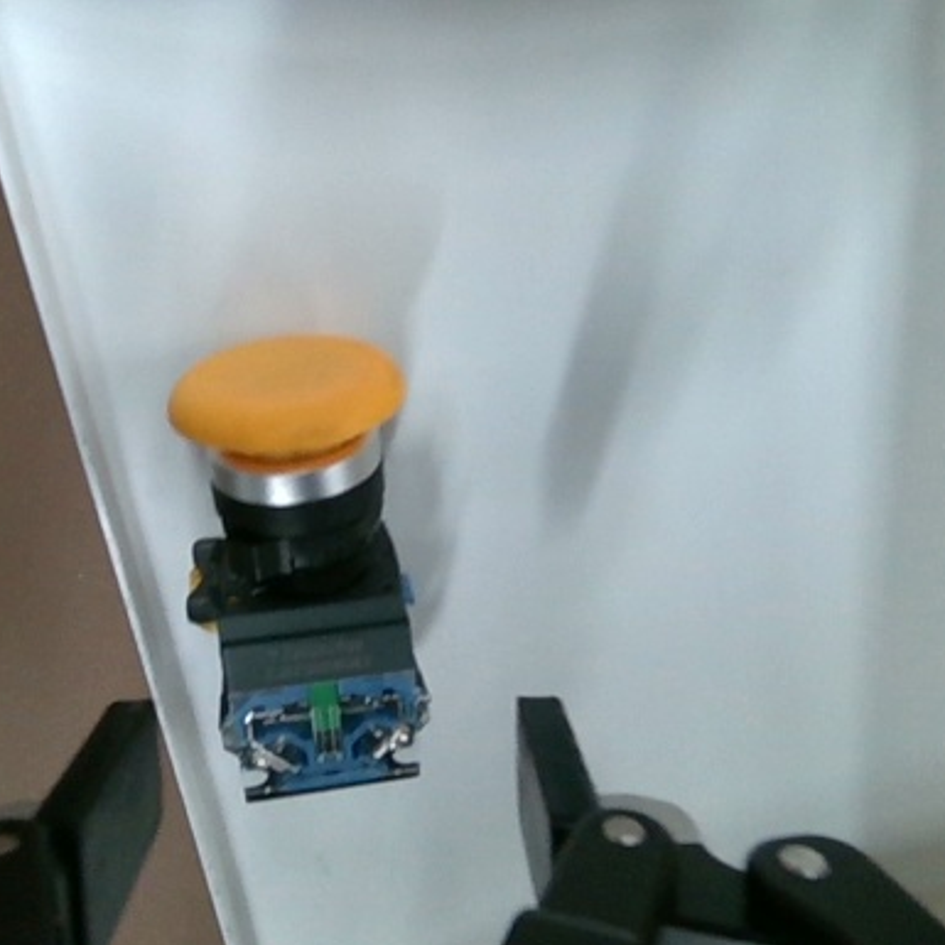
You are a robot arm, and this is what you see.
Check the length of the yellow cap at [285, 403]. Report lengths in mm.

54

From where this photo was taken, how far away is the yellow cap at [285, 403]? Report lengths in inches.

8.4

